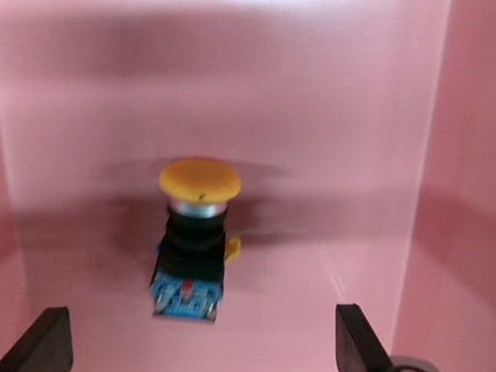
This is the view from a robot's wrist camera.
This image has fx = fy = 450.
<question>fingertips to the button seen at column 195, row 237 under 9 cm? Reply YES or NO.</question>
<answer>YES.</answer>
